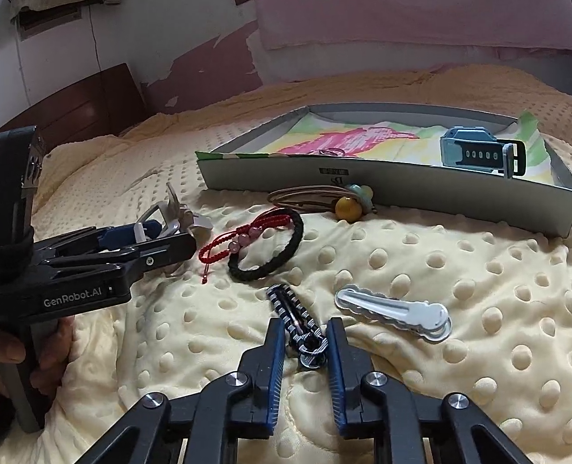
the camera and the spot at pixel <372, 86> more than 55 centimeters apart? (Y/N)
Y
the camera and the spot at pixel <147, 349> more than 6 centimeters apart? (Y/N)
Y
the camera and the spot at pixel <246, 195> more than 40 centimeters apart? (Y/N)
N
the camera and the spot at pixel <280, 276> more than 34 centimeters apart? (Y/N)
N
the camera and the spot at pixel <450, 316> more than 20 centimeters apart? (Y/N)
N
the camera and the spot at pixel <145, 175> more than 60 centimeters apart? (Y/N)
N
